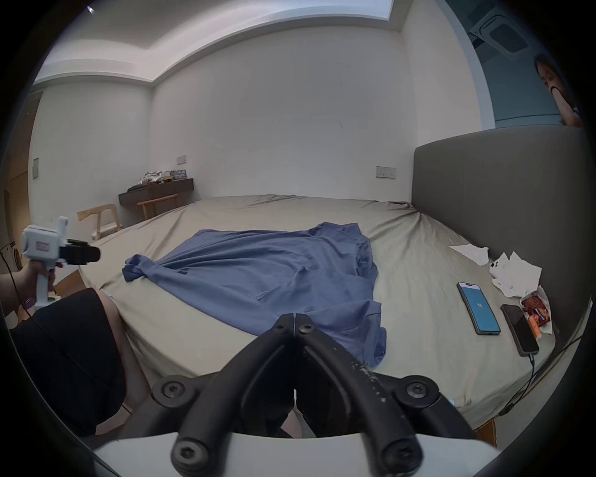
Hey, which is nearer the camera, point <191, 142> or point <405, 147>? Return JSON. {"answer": "point <405, 147>"}
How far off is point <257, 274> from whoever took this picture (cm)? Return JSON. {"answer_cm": 40.7}
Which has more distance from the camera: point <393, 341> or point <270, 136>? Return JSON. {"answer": "point <270, 136>"}
